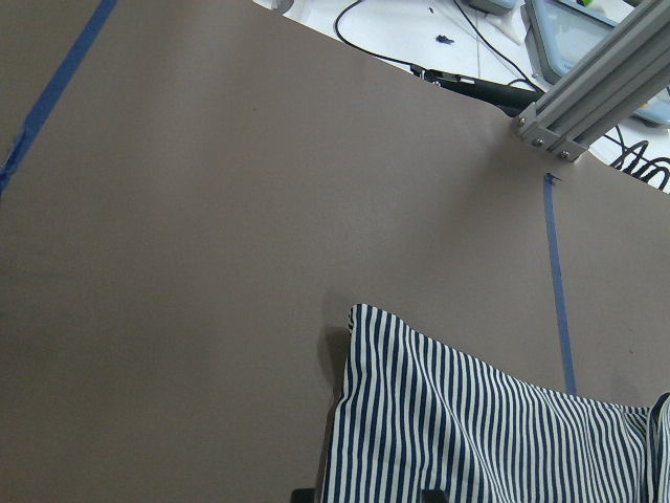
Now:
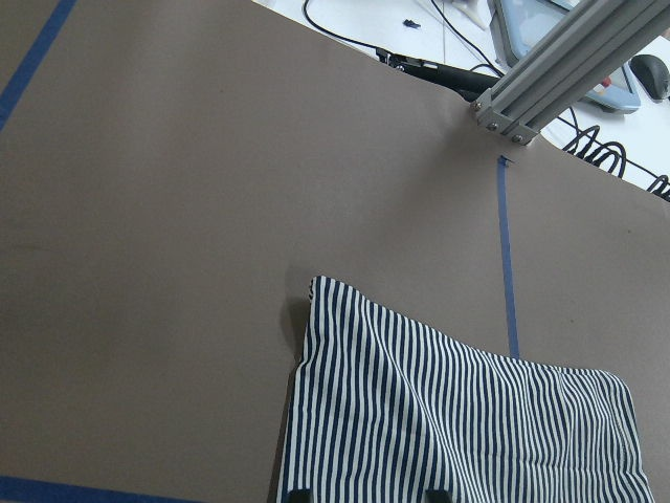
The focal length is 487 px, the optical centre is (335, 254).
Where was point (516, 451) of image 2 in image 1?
[579, 501]
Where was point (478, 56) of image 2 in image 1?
[514, 70]
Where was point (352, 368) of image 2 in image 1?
[396, 406]
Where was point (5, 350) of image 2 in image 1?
[24, 387]
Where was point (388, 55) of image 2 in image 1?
[423, 70]
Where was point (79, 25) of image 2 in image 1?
[109, 43]
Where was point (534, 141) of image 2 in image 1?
[581, 158]
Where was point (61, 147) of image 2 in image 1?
[88, 168]
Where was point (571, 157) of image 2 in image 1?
[621, 174]
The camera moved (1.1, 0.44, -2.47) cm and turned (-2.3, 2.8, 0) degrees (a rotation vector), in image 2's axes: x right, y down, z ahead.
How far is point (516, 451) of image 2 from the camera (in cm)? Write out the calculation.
Same point in image 1: (579, 501)
Lens distortion: small
Corrected for the turn = (579, 501) rotated by (2.3, -2.8, 0) degrees = (546, 472)
Shift in x = 546 - 516 = 30 px
Pixels from centre = 546 - 335 = 211 px
Depth = (focal length * move right - pixels from centre * move ahead) / shift = (487 * 1.1 - 211 * (-2.47)) / 30 = (535.7 - (-521.17)) / 30 = 1056.87 / 30 = 35.2 cm
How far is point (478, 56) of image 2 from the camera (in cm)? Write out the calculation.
Same point in image 1: (514, 70)
Lens distortion: small
Corrected for the turn = (514, 70) rotated by (2.3, -2.8, 0) degrees = (490, 51)
Shift in x = 490 - 478 = 12 px
Pixels from centre = 490 - 335 = 155 px
Depth = (focal length * move right - pixels from centre * move ahead) / shift = (487 * 1.1 - 155 * (-2.47)) / 12 = (535.7 - (-382.85)) / 12 = 918.55 / 12 = 76.5 cm
